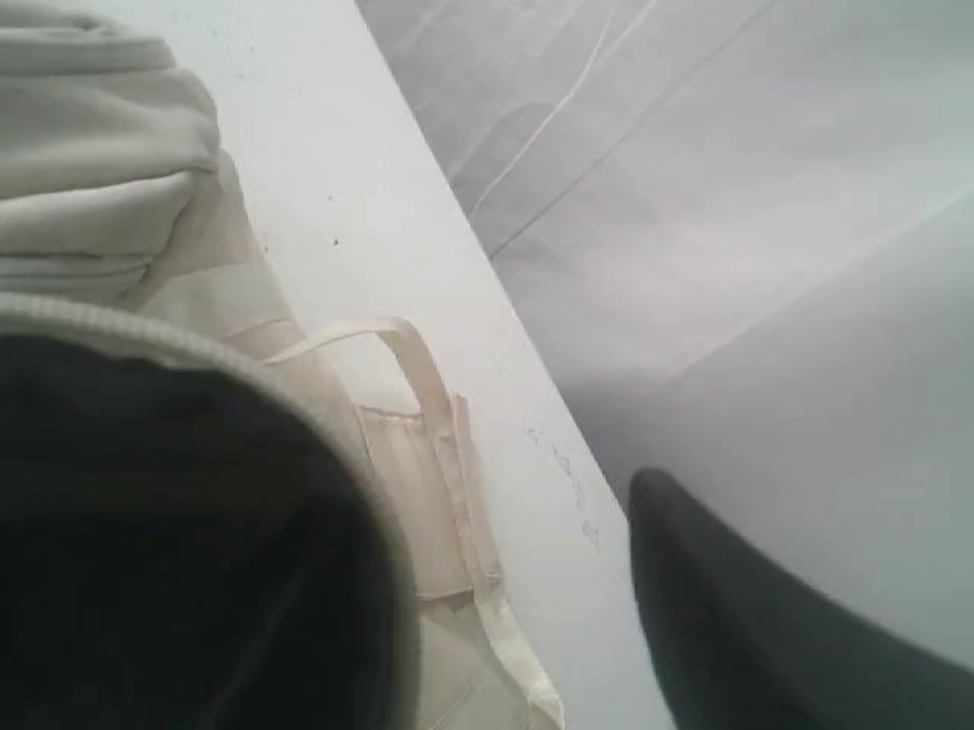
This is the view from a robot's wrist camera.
How far is the satiny cream strap located at x=440, y=426 from my fingertips? Give it in centimetres. No need to be exact. Write numbers in words. thirty-three centimetres
